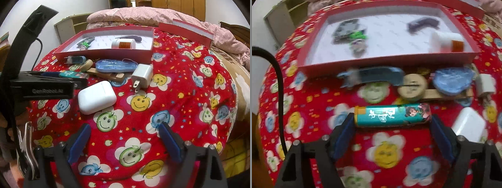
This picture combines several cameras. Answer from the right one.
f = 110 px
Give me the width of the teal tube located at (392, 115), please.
2.2 cm
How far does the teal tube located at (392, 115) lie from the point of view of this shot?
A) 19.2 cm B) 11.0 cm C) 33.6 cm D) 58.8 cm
B)
